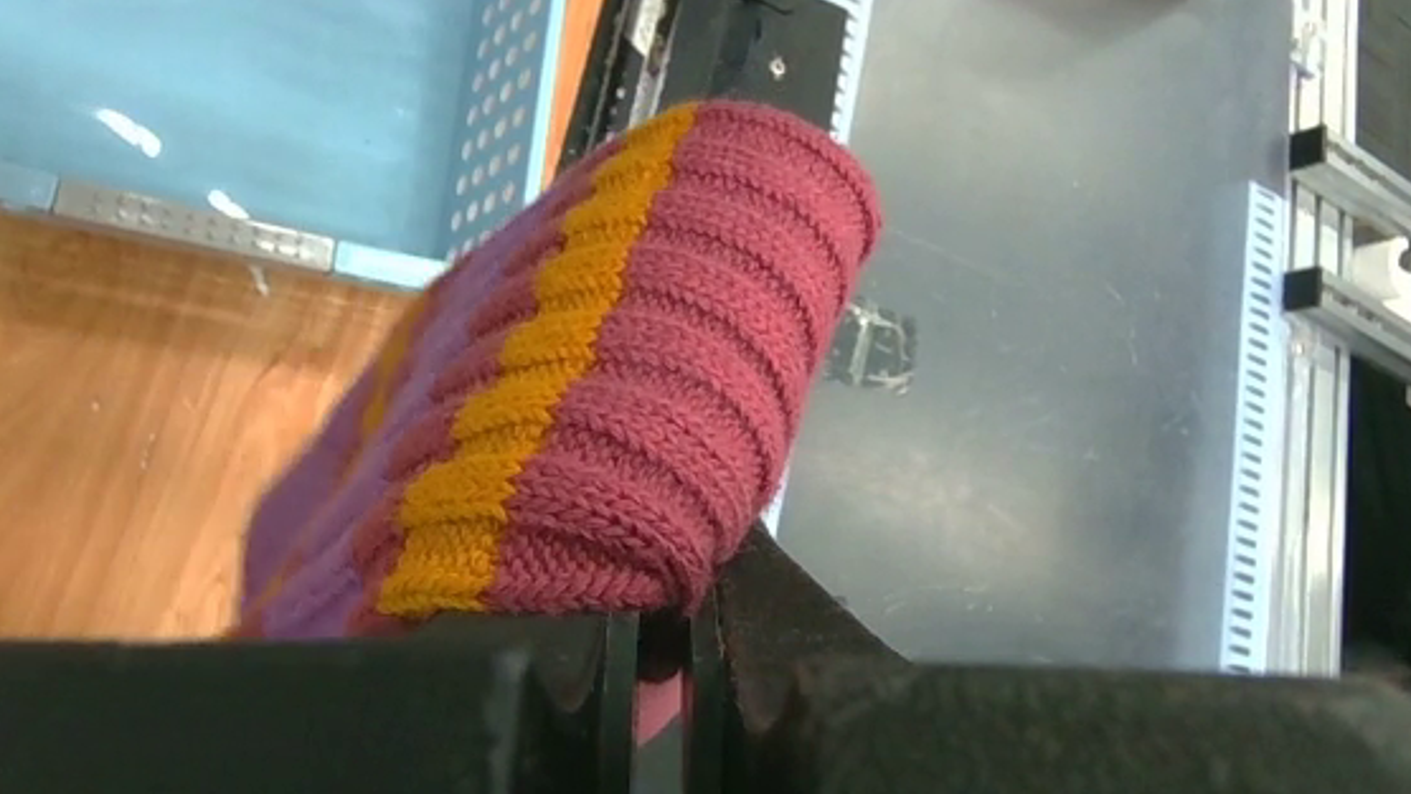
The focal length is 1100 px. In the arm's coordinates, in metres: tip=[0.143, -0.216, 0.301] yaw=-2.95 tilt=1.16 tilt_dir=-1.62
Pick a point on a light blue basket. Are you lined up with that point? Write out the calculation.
Light blue basket: pixel (186, 13)
Going straight down, the gripper lands at: (284, 523)
Offset right in the image ≈ -0.057 m
Offset up in the image ≈ 0.186 m
Image right, in the arm's axes = (cos(yaw), sin(yaw)) = (cos(-2.95), sin(-2.95)) = (-0.982, -0.190)
Image up, in the arm's axes = (-sin(yaw), cos(yaw)) = (0.190, -0.982)
Move = offset right × image right + offset up × image up = -0.057 × (-0.982, -0.190) + 0.186 × (0.190, -0.982) = (0.091, -0.172) m
Goal = tip + move = (0.143, -0.216) + (0.091, -0.172) = (0.234, -0.388) m
Length of the move = √(0.091² + (-0.172)²) = 0.195 m
Lined up (within 0.02 m)? 0.195 ≥ 0.02, so no
